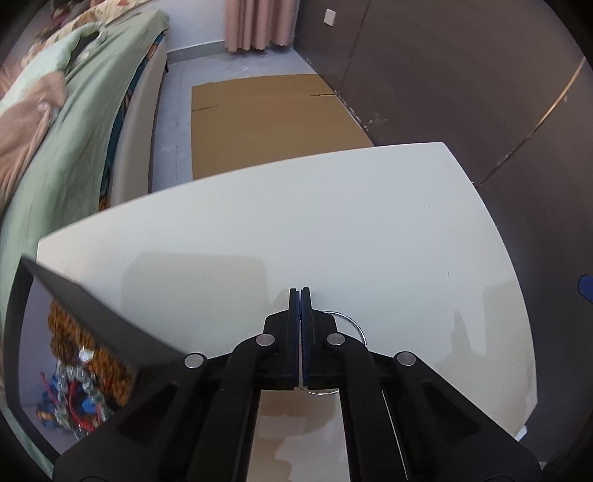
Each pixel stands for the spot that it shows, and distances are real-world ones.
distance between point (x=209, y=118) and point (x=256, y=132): 22.5 cm
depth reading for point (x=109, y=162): 30.2 cm
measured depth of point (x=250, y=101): 86.1 cm
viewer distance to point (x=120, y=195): 33.4 cm
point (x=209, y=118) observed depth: 79.1 cm
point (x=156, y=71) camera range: 64.4 cm
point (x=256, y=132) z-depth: 78.4 cm
